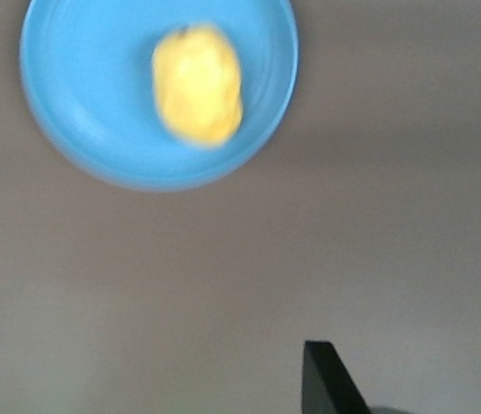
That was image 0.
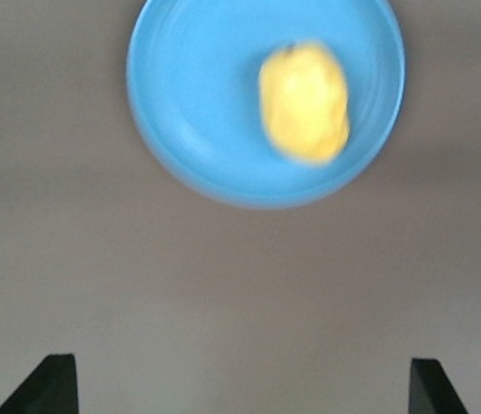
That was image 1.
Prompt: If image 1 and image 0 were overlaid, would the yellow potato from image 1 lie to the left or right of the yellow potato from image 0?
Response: right

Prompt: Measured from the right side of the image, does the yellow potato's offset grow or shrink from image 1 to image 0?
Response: grow

